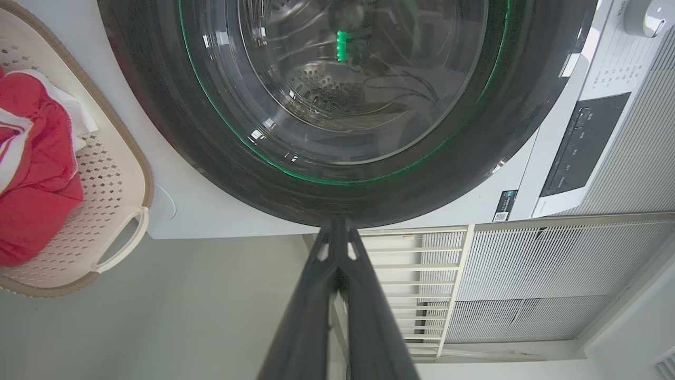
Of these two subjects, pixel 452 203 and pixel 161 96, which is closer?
pixel 161 96

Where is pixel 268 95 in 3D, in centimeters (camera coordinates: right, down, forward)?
(-9.6, -12.6, 36.4)

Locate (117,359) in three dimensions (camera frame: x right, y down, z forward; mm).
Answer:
(-402, 324, 449)

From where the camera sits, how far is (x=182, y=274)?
2.096 ft

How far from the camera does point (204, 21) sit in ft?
0.93

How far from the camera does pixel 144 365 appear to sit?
502 millimetres

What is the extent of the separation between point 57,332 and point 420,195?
0.58 meters

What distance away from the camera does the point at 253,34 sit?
12.96 inches

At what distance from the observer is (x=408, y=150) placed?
0.34 meters

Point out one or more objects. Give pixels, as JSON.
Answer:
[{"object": "perforated steel drum", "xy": [326, 89]}]

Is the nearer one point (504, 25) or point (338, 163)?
point (504, 25)

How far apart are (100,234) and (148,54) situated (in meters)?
0.26

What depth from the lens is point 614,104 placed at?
301 millimetres

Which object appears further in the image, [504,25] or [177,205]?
[177,205]

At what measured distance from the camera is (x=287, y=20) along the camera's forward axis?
0.33 m

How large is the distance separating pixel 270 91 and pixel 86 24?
231 mm

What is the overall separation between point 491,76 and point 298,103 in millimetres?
251

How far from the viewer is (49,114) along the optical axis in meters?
0.28
